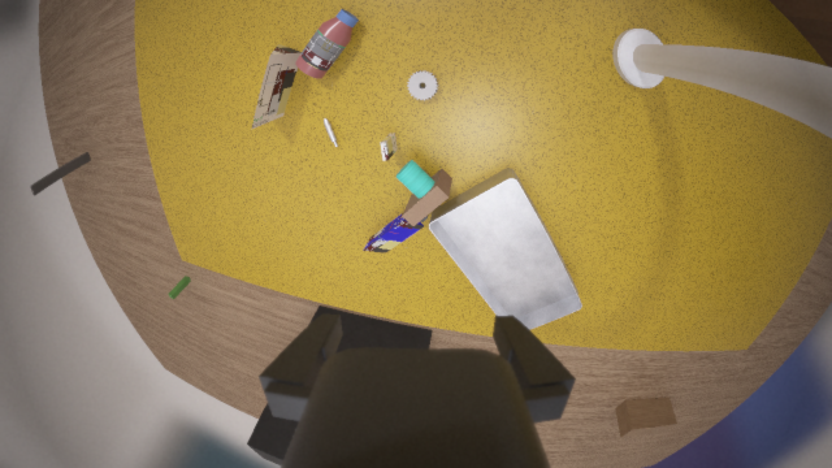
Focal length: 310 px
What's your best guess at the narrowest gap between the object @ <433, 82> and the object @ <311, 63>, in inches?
4.0
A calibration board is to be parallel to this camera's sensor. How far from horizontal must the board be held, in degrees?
34
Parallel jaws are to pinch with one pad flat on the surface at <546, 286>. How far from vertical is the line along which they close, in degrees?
0
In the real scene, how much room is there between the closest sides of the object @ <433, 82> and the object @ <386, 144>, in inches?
2.6
